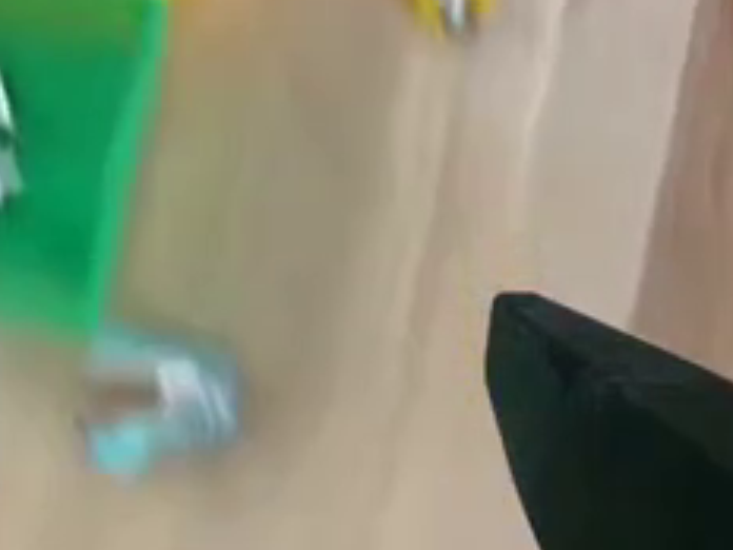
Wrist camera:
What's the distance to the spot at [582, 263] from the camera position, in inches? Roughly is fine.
15 inches
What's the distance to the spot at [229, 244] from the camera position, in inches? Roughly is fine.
14 inches
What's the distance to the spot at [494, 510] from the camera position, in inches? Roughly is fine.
14 inches
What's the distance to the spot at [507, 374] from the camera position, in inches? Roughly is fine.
4 inches
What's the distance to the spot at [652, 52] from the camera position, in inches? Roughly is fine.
15 inches
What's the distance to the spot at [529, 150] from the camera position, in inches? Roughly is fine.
15 inches
